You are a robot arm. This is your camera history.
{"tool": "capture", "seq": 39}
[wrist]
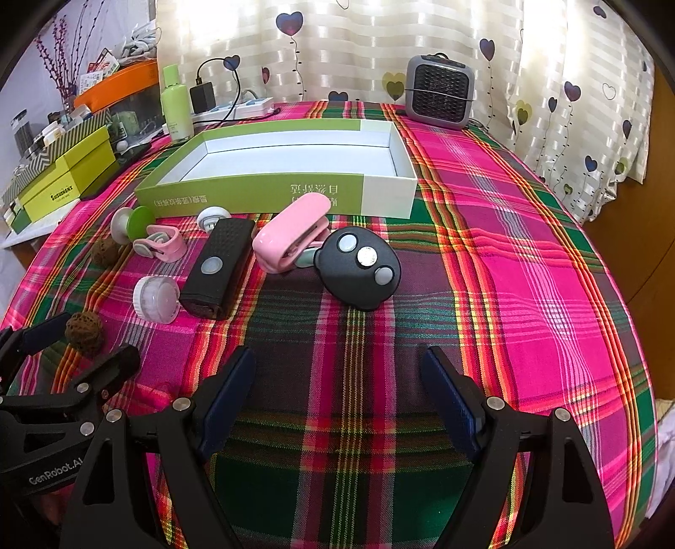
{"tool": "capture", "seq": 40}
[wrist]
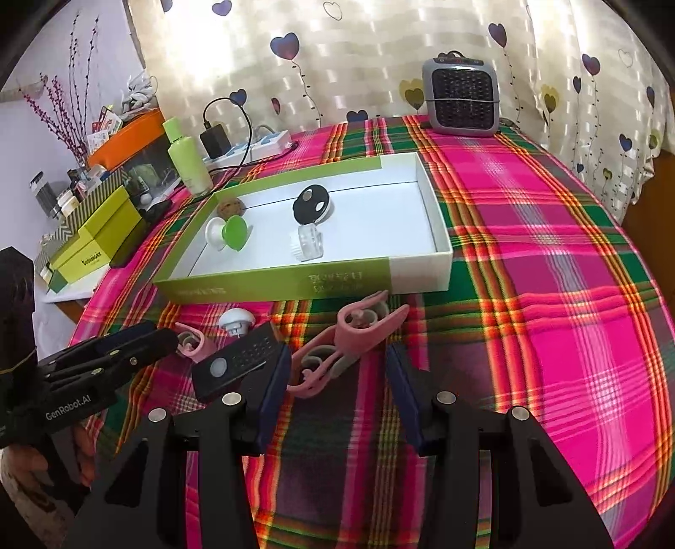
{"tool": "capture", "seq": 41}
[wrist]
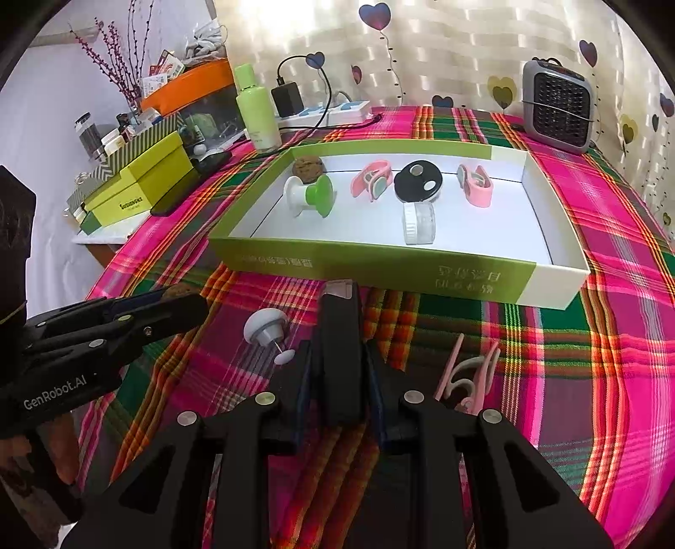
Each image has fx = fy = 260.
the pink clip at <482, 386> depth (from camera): 4in
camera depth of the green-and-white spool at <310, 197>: 8in
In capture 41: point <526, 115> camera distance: 9in
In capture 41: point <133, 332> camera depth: 3in
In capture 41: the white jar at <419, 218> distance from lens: 6in
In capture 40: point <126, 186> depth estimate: 19in
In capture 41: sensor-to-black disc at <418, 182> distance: 7in
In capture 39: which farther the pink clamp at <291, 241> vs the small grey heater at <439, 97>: the small grey heater
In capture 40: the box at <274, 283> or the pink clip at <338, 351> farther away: the box
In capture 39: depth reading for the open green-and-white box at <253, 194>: 7in
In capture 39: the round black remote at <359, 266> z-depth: 5in
